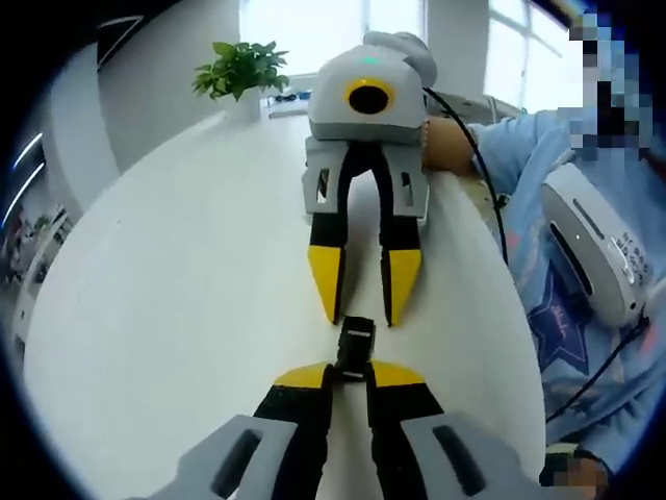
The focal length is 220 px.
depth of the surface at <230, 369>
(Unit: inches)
roughly 5 in

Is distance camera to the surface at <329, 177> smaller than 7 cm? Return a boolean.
false

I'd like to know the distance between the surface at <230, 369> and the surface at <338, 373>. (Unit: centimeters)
roughly 8 cm

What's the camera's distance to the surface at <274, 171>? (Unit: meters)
roughly 0.31 m

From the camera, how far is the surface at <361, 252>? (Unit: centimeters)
roughly 19 cm

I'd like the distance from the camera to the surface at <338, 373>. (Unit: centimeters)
roughly 12 cm

